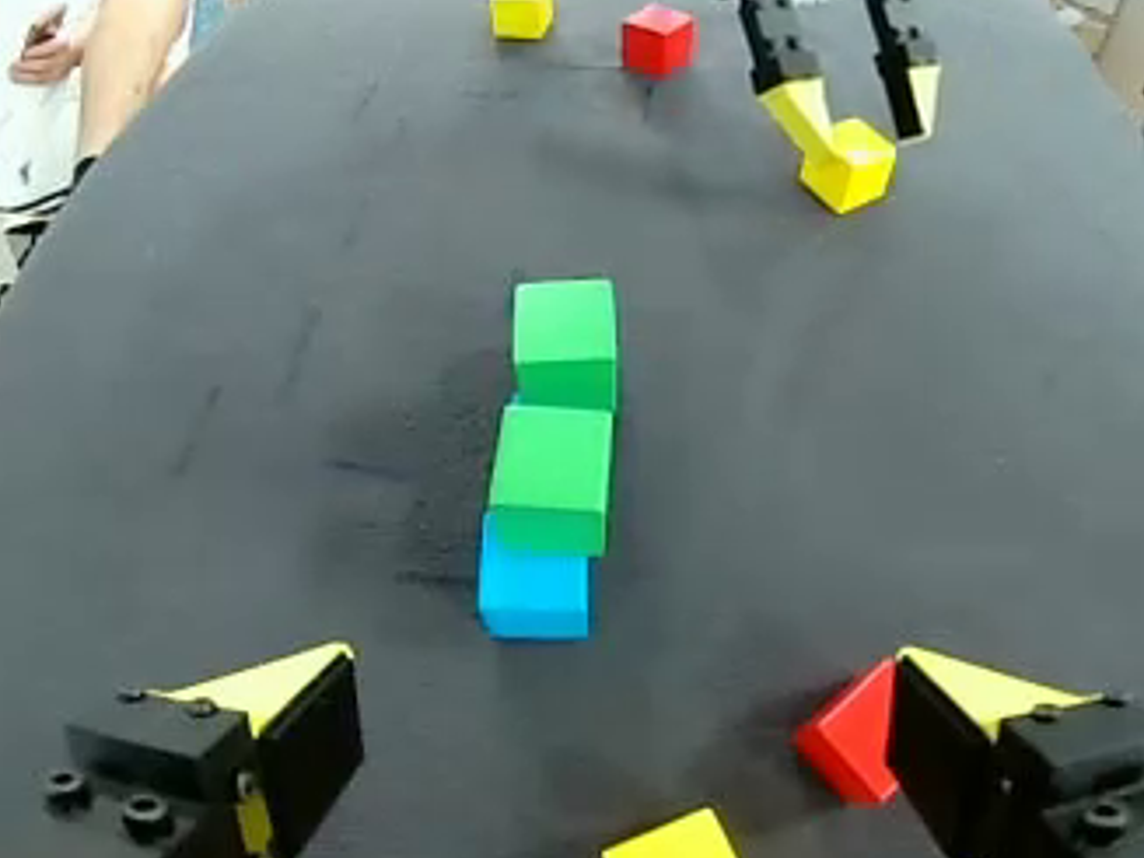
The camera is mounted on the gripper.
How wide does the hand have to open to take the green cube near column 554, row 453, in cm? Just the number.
2.9

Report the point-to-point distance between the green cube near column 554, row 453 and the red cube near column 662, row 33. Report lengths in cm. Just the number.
28.3

